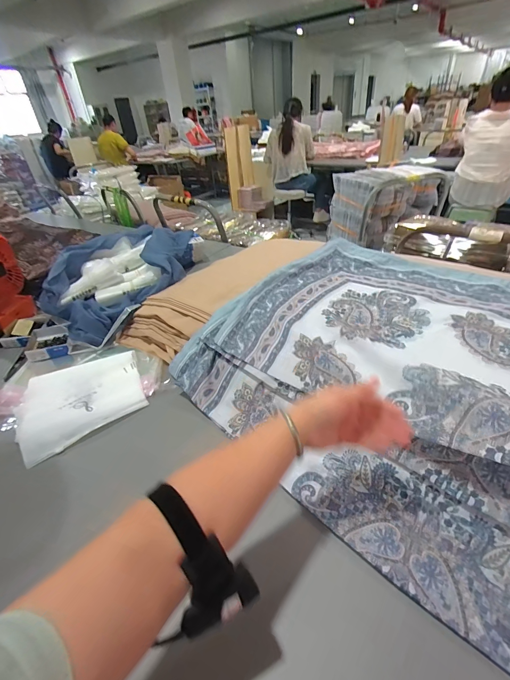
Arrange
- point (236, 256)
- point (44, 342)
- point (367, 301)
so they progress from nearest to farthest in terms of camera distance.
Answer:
point (367, 301) < point (44, 342) < point (236, 256)

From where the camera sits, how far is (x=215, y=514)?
0.290 metres

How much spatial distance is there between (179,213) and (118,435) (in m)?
1.537

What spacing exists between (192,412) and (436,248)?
0.940 meters

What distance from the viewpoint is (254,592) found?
0.300m

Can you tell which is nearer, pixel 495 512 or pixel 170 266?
pixel 495 512

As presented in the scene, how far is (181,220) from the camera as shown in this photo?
6.095ft

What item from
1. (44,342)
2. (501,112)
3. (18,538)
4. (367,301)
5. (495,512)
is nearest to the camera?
(495,512)

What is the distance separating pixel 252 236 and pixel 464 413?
4.093ft

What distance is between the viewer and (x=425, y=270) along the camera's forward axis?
80.6 centimetres

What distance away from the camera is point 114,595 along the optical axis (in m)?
0.236

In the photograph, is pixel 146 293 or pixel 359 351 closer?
pixel 359 351

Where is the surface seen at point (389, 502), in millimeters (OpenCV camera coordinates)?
(188, 228, 449)

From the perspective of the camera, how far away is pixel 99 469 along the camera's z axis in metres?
0.600

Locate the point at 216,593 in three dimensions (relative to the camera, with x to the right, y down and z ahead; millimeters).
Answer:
(-34, 224, 284)

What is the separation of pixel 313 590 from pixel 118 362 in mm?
595

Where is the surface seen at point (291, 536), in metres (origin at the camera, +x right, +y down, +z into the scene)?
(0.050, 0.268, 0.438)

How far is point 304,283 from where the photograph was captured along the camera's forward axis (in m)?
0.790

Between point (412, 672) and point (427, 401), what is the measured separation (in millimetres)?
299

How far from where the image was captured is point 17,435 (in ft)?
2.018

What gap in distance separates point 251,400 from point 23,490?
42.0cm

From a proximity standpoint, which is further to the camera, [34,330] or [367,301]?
[34,330]

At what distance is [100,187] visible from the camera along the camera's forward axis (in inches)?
80.96
